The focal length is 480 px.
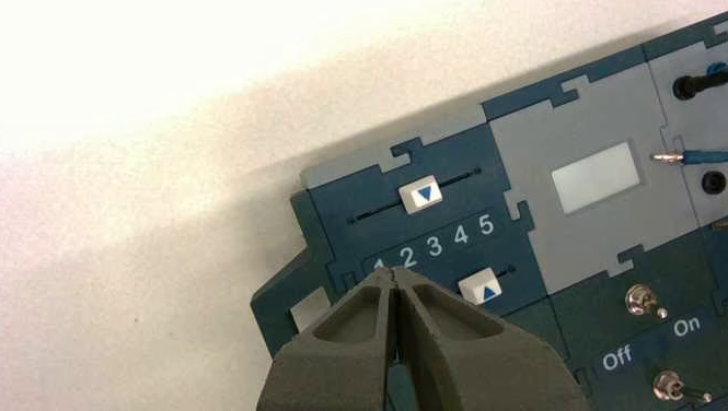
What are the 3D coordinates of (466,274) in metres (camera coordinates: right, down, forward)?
(0.054, 0.036, 0.248)

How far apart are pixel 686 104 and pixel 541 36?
4.43 inches

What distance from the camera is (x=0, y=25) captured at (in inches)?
11.24

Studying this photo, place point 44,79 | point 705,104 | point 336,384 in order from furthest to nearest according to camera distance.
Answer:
point 44,79 → point 705,104 → point 336,384

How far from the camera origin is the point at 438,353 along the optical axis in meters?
0.09

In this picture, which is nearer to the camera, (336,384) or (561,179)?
(336,384)

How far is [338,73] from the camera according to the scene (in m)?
0.32

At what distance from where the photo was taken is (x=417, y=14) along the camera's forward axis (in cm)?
32.4

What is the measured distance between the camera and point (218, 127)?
30.8 cm

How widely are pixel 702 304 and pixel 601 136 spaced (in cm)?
11.6

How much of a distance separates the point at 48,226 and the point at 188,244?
8.6 centimetres

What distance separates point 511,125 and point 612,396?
162 millimetres

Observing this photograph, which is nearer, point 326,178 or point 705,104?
point 326,178

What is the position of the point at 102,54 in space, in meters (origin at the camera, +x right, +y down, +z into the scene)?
(-0.164, -0.095, 0.295)

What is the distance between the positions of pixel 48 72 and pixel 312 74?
0.536 ft

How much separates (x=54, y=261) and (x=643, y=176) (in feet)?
1.17

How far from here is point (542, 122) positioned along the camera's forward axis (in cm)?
25.2

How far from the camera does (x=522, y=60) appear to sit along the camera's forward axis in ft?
1.11

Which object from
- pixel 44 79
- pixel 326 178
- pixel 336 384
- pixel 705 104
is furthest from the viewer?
pixel 44 79

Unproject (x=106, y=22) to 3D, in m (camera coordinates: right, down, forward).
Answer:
(-0.161, -0.115, 0.294)

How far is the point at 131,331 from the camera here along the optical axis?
1.002ft

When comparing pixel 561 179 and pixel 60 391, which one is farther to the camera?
pixel 60 391

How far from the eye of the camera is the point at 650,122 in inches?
10.29
